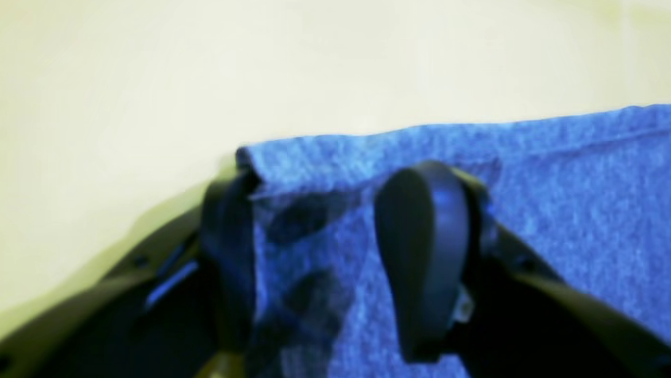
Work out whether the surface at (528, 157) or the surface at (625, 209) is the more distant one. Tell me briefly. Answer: Probably the surface at (625, 209).
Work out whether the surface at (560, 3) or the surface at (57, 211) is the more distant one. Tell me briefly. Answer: Probably the surface at (560, 3).
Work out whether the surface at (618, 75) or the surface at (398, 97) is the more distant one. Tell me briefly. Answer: Probably the surface at (618, 75).
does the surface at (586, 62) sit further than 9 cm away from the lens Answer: yes
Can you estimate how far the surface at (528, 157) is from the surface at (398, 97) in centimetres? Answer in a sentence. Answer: It's about 6.8 cm.
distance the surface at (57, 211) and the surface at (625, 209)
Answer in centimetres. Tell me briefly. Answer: Around 24.2 cm.
